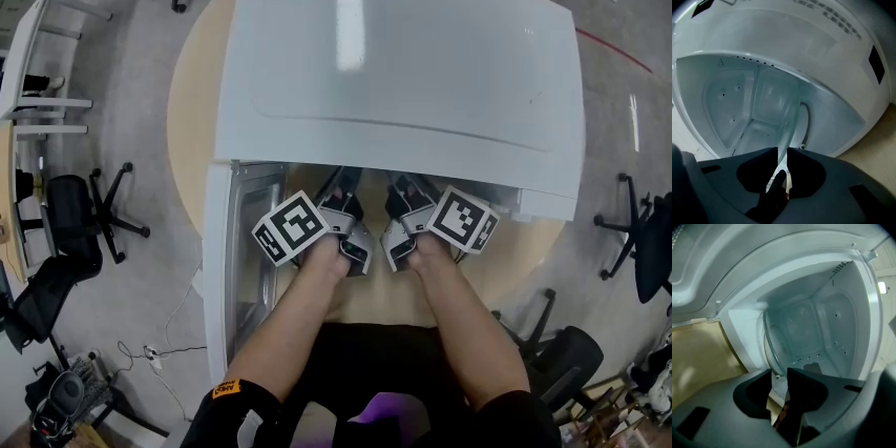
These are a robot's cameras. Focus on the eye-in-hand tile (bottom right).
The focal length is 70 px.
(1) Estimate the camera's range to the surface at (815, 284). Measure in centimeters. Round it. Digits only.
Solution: 12
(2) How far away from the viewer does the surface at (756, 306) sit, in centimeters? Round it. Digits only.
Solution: 13
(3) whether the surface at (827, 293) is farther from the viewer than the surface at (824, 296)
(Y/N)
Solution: N
